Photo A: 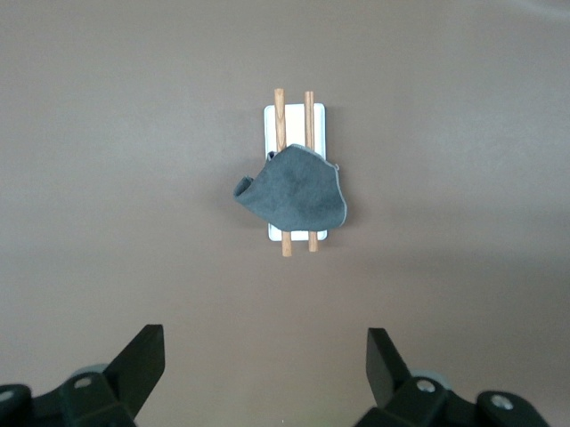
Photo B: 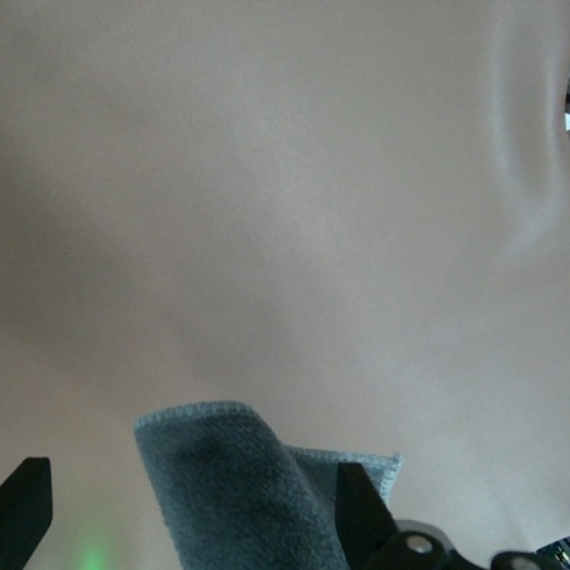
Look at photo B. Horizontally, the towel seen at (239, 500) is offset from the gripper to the right.
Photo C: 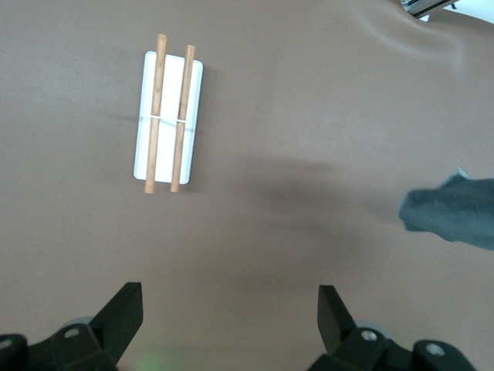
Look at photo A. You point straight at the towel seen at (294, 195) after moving 0.02 m to the right and 0.06 m up.
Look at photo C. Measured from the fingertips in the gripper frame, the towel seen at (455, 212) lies 0.28 m to the right, 0.01 m up and 0.23 m forward.
